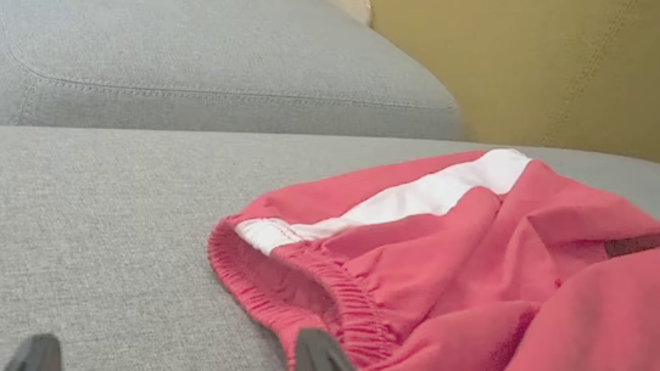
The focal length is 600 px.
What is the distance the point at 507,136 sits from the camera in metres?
0.809

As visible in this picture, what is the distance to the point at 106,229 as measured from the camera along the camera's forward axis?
25.5 centimetres

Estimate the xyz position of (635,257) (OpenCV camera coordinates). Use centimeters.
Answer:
(13.5, 3.5, 30.7)

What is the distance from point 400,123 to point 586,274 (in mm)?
470

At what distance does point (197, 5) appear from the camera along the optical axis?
2.352 feet

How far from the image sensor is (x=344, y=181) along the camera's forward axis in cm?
33.7

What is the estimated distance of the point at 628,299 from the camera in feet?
0.899

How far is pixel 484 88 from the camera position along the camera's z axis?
83.9cm

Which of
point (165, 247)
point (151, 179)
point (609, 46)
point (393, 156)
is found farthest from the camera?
point (609, 46)

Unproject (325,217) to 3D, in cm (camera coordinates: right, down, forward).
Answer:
(-0.2, 1.5, 28.4)

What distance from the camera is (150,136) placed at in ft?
1.240

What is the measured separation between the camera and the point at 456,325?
0.686ft

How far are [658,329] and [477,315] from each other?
10.3 cm

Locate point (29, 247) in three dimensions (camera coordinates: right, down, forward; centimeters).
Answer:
(-12.2, 2.3, 22.7)

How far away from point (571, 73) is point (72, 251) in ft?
2.152

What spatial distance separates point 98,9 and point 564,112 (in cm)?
53.0

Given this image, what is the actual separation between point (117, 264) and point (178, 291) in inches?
1.13

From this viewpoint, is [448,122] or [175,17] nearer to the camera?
[175,17]

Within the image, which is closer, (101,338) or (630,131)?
(101,338)

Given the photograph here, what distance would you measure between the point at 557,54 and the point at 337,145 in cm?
41.4

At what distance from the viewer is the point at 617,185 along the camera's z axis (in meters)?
0.532

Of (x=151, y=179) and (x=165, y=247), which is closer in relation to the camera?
(x=165, y=247)

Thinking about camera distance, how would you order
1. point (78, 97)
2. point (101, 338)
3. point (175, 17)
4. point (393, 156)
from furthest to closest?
point (175, 17)
point (78, 97)
point (393, 156)
point (101, 338)
